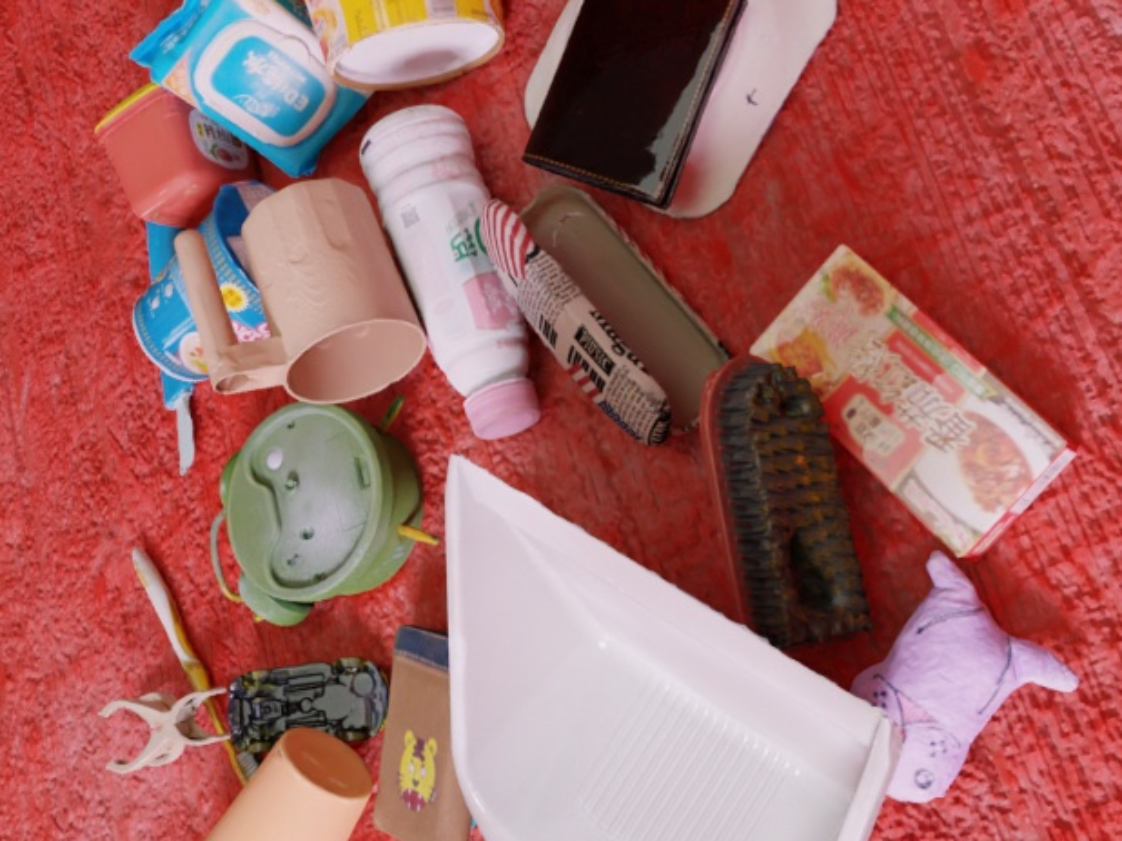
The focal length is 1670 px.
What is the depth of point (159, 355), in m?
1.107
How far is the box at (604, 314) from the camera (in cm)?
88.8
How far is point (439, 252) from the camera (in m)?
0.929
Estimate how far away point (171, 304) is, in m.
1.003
